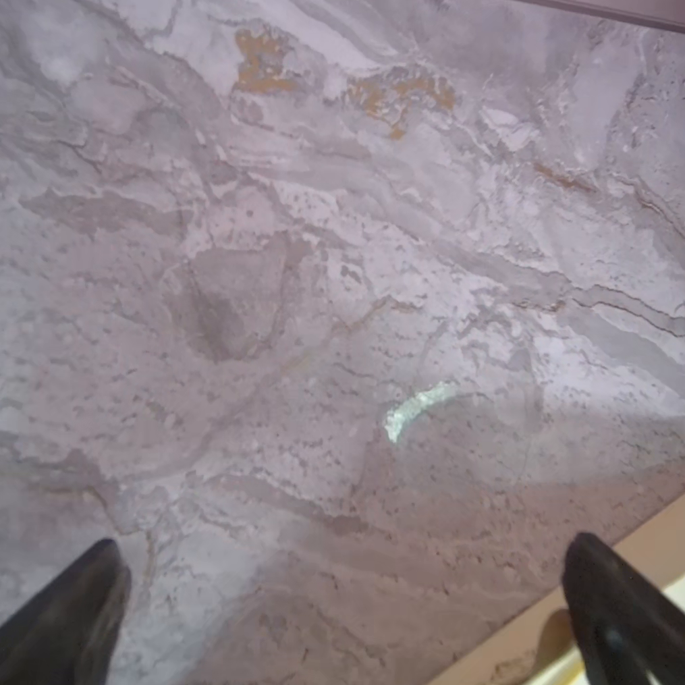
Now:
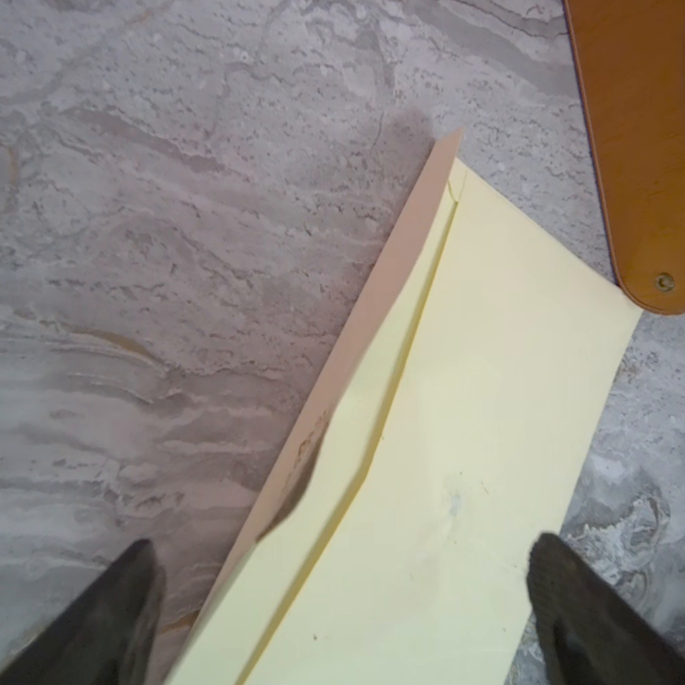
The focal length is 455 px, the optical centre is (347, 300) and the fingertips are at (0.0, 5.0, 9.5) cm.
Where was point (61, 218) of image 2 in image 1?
[194, 610]
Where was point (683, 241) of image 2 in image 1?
out of view
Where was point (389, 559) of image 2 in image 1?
out of view
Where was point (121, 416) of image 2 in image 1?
out of view
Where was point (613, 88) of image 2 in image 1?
out of view
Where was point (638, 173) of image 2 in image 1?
out of view
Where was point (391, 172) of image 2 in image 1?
[533, 509]
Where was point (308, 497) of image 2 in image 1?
out of view
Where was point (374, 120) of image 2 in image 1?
[520, 451]
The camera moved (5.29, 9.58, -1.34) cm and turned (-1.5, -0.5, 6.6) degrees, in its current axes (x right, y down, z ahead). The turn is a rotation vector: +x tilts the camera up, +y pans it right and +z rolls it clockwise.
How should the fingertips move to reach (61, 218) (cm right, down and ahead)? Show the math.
Same point in image 1: (194, 610)
Lens distortion: small
Corrected for the turn = (194, 610) rotated by (1.5, 0.5, -6.6) degrees = (236, 607)
Shift in y = 607 - 218 = 389 px
Pixels from centre = 607 - 300 = 307 px
Depth = (focal length · move down - pixels from centre · move ahead) / shift = (455 · 9.58 - 307 · (-1.34)) / 389 = (4358.9 - (-411.38)) / 389 = 4770.28 / 389 = 12.3 cm
Right of the camera = (x - centre x) · depth / focal length = (61 - 347) · 12.3 / 455 = -7.7 cm
Down from the camera = (y - centre y) · depth / focal length = (218 - 300) · 12.3 / 455 = -2.2 cm
From the fingertips = (right, down, depth) - fingertips = (-7.7, -2.2, 12.3) - (0.0, 5.0, 9.5) = (-7.7, -7.2, 2.8) cm
Between the fingers? no
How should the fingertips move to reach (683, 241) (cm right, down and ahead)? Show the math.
Same point in image 1: out of view, so can't triangulate
Depth ≈ 16.2 cm
Right of the camera ≈ 12.0 cm
Down from the camera ≈ -1.9 cm
From the fingertips = (right, down, depth) - fingertips = (12.0, -1.9, 16.2) - (0.0, 5.0, 9.5) = (12.0, -6.9, 6.7) cm
Between the fingers? no
